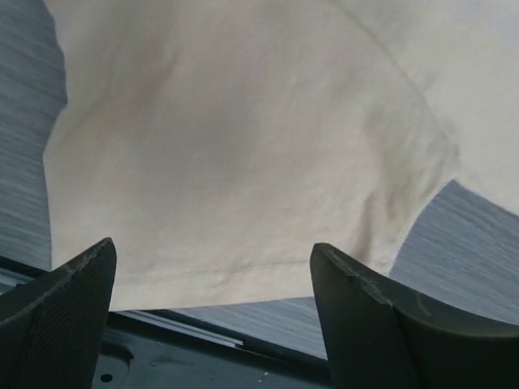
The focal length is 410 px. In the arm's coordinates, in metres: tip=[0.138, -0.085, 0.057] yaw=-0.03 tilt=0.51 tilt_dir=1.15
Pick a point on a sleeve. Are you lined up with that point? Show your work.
Sleeve: pixel (233, 131)
Going straight down, the gripper lands at: (196, 205)
Offset right in the picture ~ 0.017 m
Offset up in the picture ~ 0.036 m
Picture right, in the arm's axes = (cos(yaw), sin(yaw)) = (cos(-0.03), sin(-0.03)) = (1.000, -0.030)
Picture up, in the arm's axes = (-sin(yaw), cos(yaw)) = (0.030, 1.000)
Move = offset right * picture right + offset up * picture up = 0.017 * (1.000, -0.030) + 0.036 * (0.030, 1.000) = (0.018, 0.035) m
New position = tip + move = (0.138, -0.085) + (0.018, 0.035) = (0.156, -0.050) m
Distance to move = sqrt(0.018**2 + 0.035**2) = 0.039 m
Lined up (within 0.02 m)? 0.039 >= 0.02, so no
